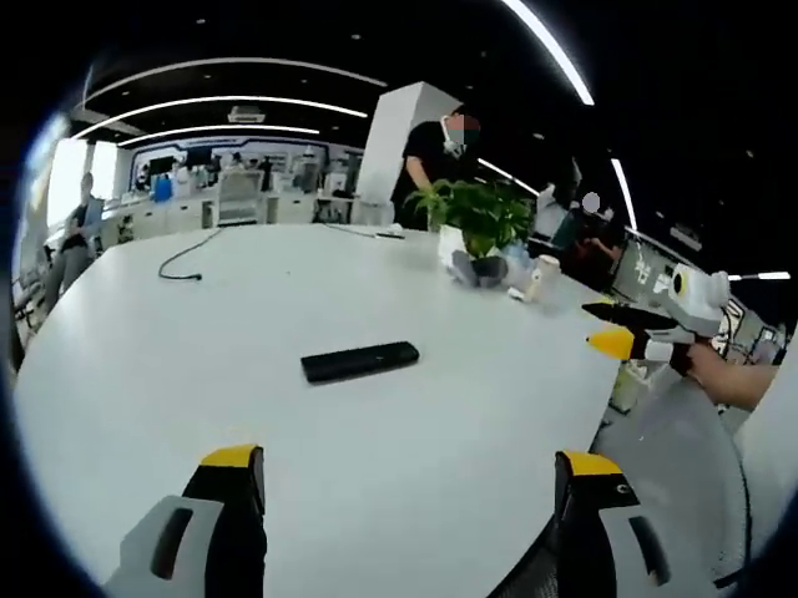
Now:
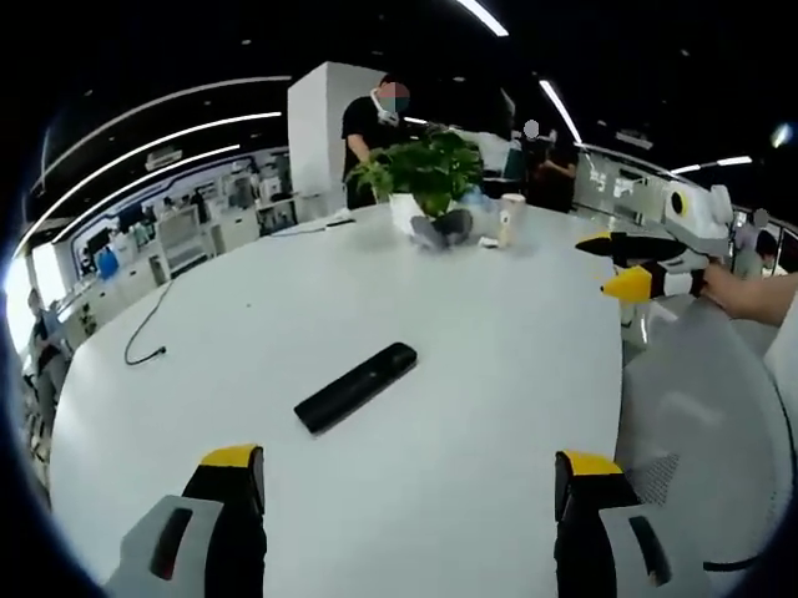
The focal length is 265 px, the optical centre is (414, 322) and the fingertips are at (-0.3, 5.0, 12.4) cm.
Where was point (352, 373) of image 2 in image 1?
[360, 351]
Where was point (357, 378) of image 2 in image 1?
[363, 355]
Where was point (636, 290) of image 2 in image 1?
[618, 348]
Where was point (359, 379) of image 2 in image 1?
[365, 357]
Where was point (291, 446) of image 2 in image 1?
[291, 392]
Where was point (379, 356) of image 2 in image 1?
[387, 347]
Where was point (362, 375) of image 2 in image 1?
[368, 355]
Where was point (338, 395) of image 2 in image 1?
[343, 363]
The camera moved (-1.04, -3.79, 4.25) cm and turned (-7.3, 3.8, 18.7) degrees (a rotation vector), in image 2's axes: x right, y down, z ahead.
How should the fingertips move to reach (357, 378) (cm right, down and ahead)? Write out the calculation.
Match in image 1: (363, 355)
Lens distortion: small
With the camera's turn undone = (363, 355) rotated by (7.3, -3.8, -18.7) degrees = (353, 339)
Shift in y = 339 - 378 = -39 px
Pixels from centre = 339 - 322 = 17 px
Depth = (focal length × move down - pixels from centre × move ahead) / shift = (265 × (-3.79) - 17 × 4.25) / (-39) = (-1004.35 - 72.25) / (-39) = -1076.6 / (-39) = 27.6 cm
Right of the camera ≈ -6.2 cm
Down from the camera ≈ 6.0 cm
From the fingertips = (right, down, depth) - fingertips = (-6.2, 6.0, 27.6) - (-0.3, 5.0, 12.4) = (-5.9, 1.0, 15.2) cm
If I closed now, would that point be between the fingertips? no
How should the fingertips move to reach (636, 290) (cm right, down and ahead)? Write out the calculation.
Match in image 1: (618, 348)
Lens distortion: too large to triangulate
Estimated depth ≈ 16.3 cm
Right of the camera ≈ 18.7 cm
Down from the camera ≈ -2.6 cm
From the fingertips = (right, down, depth) - fingertips = (18.7, -2.6, 16.3) - (-0.3, 5.0, 12.4) = (19.0, -7.6, 3.9) cm
If I closed now, would that point be between the fingertips? no
